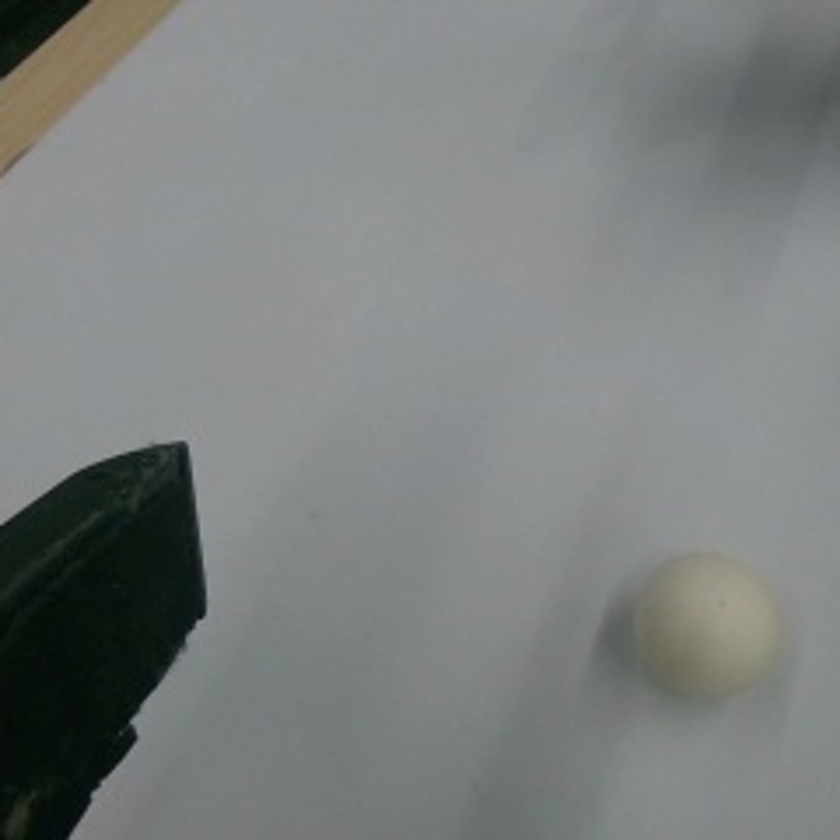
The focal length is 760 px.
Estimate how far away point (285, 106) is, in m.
0.387
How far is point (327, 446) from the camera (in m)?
0.278
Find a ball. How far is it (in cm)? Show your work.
Location: (708, 621)
Edge pixels: (707, 554), (707, 698)
Size in the image = 698 − 554 = 144 px
Physical size ≈ 3.8 cm
Distance = focal length × physical size ÷ size in the image = 760 × 3.8 ÷ 144 = 20.1 cm
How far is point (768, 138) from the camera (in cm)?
34.6
